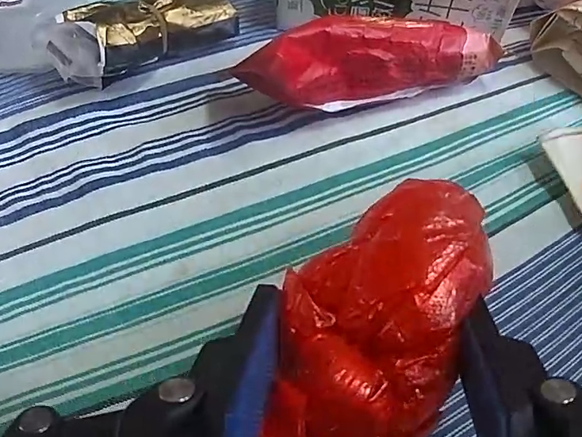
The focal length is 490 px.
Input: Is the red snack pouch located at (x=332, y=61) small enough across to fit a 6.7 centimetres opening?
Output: yes
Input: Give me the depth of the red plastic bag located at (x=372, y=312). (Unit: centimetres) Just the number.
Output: 10.2
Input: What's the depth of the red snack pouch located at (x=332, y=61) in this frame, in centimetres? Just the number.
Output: 18.3
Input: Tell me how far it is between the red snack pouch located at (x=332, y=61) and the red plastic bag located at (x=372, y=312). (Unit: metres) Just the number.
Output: 0.109
